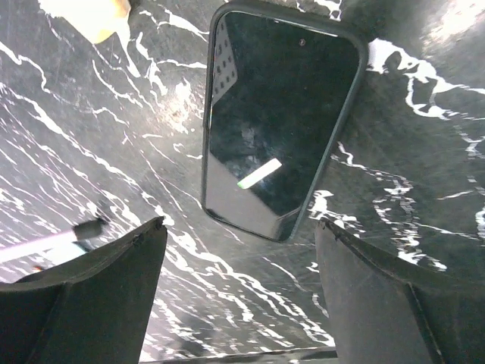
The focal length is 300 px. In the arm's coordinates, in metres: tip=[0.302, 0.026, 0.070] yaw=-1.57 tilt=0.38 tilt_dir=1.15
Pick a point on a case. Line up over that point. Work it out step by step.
Case: pixel (280, 121)
Spot straight below the gripper: (269, 165)
Offset right in the picture ~ 0.005 m
Offset up in the picture ~ 0.032 m
Picture right, in the arm's axes = (cos(yaw), sin(yaw)) = (cos(-1.57), sin(-1.57)) = (0.001, -1.000)
Picture up, in the arm's axes = (-sin(yaw), cos(yaw)) = (1.000, 0.001)
Move = offset right * picture right + offset up * picture up = 0.005 * (0.001, -1.000) + 0.032 * (1.000, 0.001) = (0.032, -0.005) m
Target = tip + move = (0.302, 0.026) + (0.032, -0.005) = (0.334, 0.021) m
Length of the move = sqrt(0.032**2 + (-0.005)**2) = 0.032 m
Lined up already (within 0.02 m)? 0.032 >= 0.02, so no
